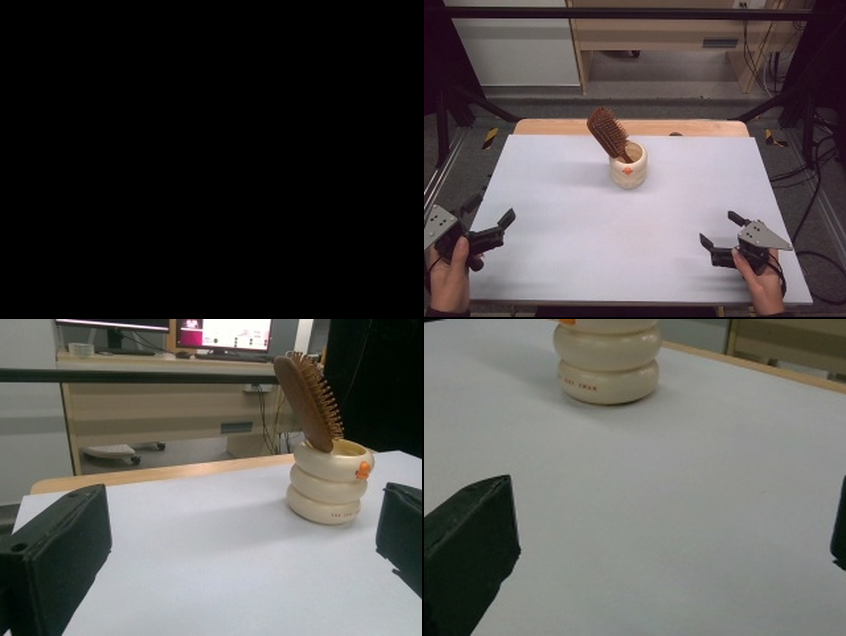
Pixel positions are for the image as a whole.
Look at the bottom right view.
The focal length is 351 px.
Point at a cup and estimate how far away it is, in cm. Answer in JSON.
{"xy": [610, 342], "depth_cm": 29.7}
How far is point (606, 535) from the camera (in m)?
0.198
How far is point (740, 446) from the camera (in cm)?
28.0
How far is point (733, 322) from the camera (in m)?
1.450
